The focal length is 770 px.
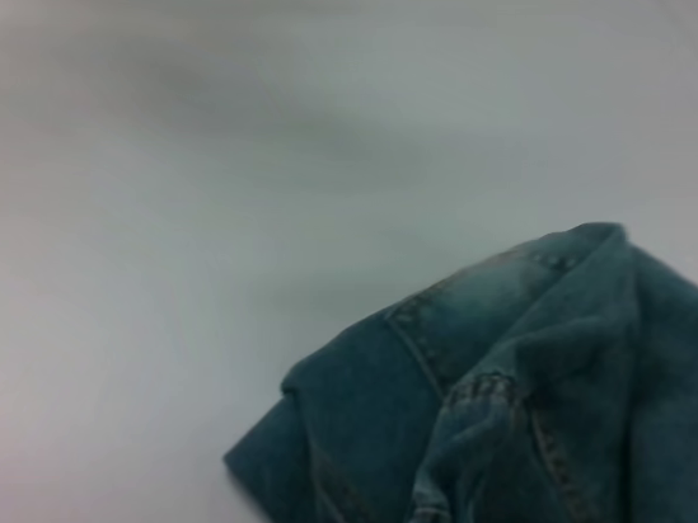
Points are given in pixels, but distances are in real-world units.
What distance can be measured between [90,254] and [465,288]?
0.176m

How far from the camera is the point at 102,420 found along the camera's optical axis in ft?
1.004

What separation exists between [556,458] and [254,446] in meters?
0.114

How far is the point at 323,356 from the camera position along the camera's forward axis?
0.306 metres

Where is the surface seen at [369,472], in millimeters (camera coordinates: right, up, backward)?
(7, -77, -281)

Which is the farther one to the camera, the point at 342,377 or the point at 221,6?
the point at 221,6

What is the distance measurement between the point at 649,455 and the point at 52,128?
0.336 metres

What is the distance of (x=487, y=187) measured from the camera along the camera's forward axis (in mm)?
452

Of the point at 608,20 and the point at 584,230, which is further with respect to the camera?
the point at 608,20

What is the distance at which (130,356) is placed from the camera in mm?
329

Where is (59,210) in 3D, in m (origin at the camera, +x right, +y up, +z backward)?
(-0.143, 0.025, -0.381)

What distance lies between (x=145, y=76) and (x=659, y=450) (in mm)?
349

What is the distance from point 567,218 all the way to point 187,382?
239 mm

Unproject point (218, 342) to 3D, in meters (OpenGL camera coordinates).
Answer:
(-0.058, -0.036, -0.342)

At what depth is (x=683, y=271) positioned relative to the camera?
1.403 feet

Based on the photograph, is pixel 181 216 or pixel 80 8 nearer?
pixel 181 216

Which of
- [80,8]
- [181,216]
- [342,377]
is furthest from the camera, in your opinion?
[80,8]

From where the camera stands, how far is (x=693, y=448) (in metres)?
0.289

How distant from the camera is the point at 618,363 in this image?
0.303 metres

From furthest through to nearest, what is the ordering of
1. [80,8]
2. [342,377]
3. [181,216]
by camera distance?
[80,8]
[181,216]
[342,377]

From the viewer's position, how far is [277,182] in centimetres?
42.2

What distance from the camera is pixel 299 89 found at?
486 mm

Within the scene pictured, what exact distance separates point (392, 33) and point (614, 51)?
0.176 meters
